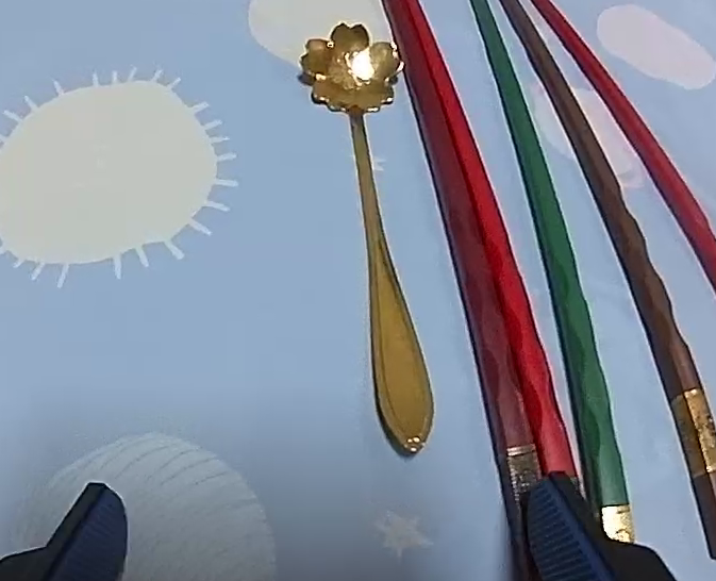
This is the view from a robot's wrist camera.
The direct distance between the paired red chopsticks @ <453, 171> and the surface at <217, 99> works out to 68 millimeters.
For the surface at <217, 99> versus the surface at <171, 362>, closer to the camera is the surface at <171, 362>.
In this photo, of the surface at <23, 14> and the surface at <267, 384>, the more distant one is the surface at <23, 14>.
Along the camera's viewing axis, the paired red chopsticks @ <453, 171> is 166 millimeters out.
